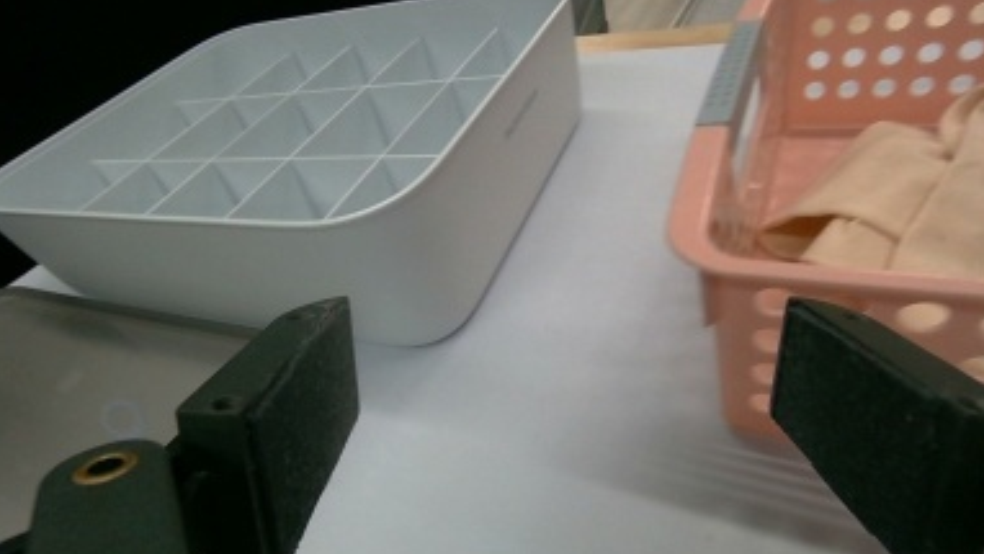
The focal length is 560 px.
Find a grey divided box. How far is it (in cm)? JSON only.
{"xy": [423, 248], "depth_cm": 21.4}
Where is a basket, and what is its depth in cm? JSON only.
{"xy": [748, 287], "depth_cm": 13.4}
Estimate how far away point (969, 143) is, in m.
0.197
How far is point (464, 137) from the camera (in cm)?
22.0
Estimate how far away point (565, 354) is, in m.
0.229
